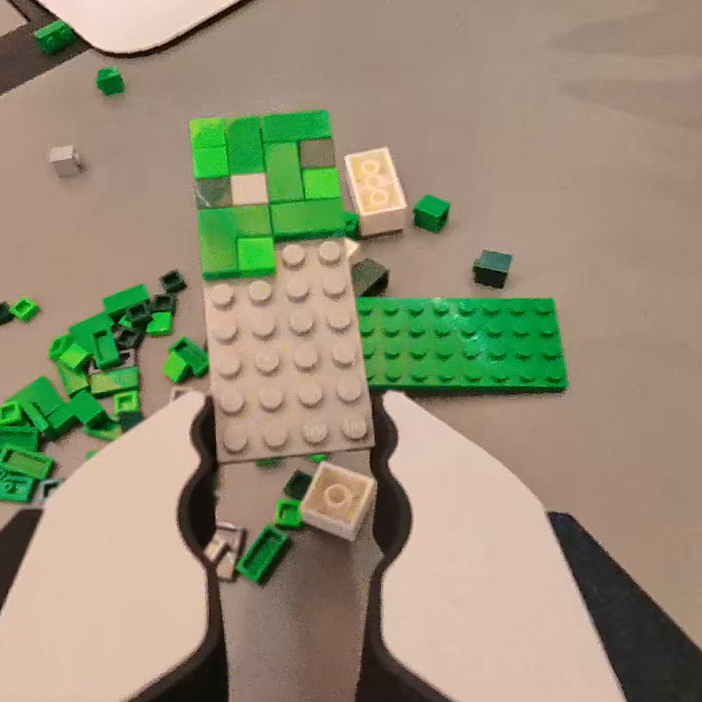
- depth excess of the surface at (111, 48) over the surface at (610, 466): 12.9 cm
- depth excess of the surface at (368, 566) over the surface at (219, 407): 4.1 cm
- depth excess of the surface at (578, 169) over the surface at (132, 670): 18.7 cm
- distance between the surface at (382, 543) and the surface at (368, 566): 6.6 cm
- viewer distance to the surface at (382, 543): 10.3 cm
